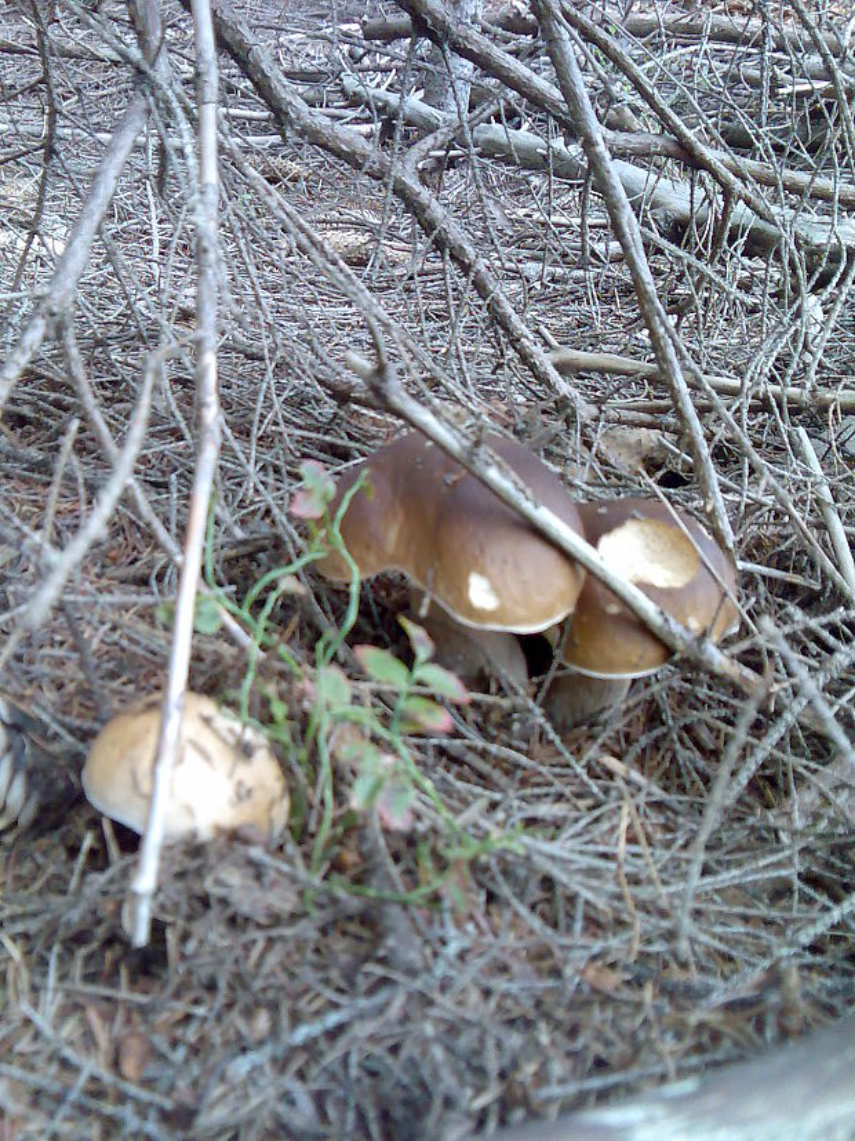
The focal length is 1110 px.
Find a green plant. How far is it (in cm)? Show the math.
Location: (344, 705)
Edge pixels: (302, 465), (430, 891)
Size in pixels = sqrt((430 - 302)^2 + (891 - 465)^2) = 445 px
Physical size ≈ 15.6 cm
Depth = focal length * physical size / size in pixels = 1110 * 15.6 / 445 = 38.9 cm
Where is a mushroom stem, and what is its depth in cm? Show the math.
Location: (470, 646)
Edge pixels: (410, 604), (527, 680)
Size in pixels = sqrt((527 - 410)^2 + (680 - 604)^2) = 140 px
Physical size ≈ 6.2 cm
Depth = focal length * physical size / size in pixels = 1110 * 6.2 / 140 = 49.2 cm
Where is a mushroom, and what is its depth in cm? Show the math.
Location: (462, 545)
Edge pixels: (355, 468), (564, 617)
Size in pixels = sqrt((564 - 355)^2 + (617 - 468)^2) = 257 px
Physical size ≈ 10.1 cm
Depth = focal length * physical size / size in pixels = 1110 * 10.1 / 257 = 43.6 cm
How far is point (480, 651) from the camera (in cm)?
49.0
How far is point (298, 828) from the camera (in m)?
0.392
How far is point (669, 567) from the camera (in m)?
0.470
